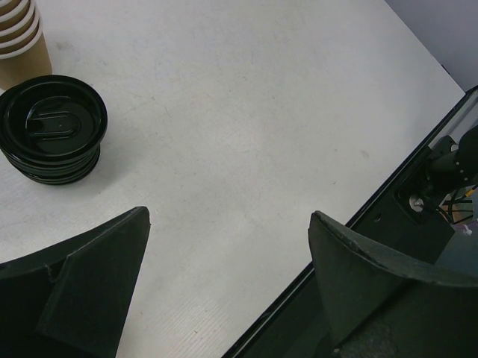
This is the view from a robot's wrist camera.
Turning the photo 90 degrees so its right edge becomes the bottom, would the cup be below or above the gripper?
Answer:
Above.
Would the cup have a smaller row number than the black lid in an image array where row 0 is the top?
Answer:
Yes.
